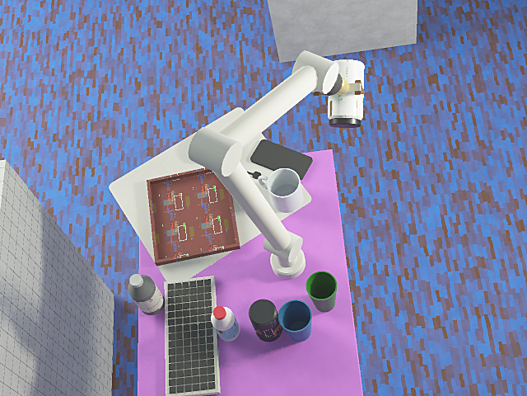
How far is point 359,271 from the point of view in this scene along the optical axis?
9.585 feet

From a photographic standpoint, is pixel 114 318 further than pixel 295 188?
Yes

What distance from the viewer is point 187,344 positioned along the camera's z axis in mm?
1988

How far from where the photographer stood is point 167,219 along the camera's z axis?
218.1 cm

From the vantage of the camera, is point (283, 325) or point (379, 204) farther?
point (379, 204)

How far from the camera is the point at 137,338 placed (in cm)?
291.8

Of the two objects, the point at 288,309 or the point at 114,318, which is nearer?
the point at 288,309

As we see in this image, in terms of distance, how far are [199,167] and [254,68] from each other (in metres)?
1.27

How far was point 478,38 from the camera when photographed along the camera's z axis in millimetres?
3337

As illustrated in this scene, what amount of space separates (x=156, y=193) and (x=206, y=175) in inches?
5.73

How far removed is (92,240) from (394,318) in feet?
3.88

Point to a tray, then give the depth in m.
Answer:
(191, 216), 2.174 m

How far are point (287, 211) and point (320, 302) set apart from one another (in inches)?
12.32

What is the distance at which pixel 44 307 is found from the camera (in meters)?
2.32

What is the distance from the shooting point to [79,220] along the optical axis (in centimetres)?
319.0

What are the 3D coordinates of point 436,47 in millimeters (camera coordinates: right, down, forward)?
(711, -616, 3344)

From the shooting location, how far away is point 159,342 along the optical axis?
6.624ft

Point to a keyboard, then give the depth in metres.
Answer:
(191, 337), 1.998 metres

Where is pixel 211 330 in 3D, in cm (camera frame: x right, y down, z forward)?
(-12.8, 32.4, 199.7)
